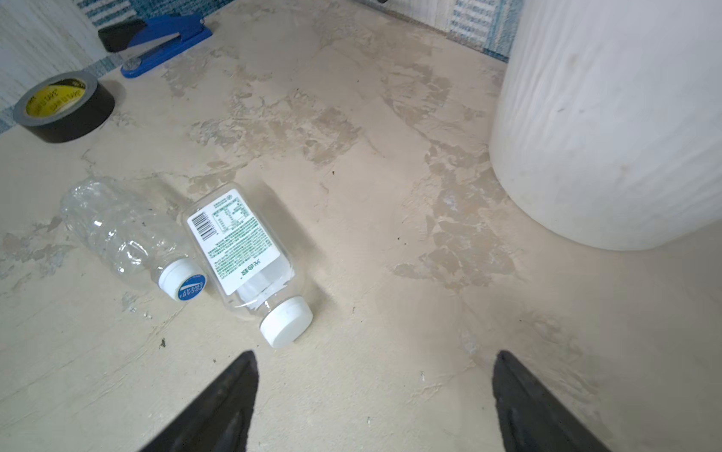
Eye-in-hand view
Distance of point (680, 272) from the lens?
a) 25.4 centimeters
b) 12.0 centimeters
a) 25.4 centimeters
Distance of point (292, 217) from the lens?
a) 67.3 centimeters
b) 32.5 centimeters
b) 32.5 centimeters
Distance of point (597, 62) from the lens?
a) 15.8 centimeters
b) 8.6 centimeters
a) 15.8 centimeters
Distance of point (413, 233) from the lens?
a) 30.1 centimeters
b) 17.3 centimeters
a) 30.1 centimeters
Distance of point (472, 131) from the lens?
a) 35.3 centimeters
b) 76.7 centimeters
a) 35.3 centimeters
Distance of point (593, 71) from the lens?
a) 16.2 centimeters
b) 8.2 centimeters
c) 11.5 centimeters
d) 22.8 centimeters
a) 16.2 centimeters
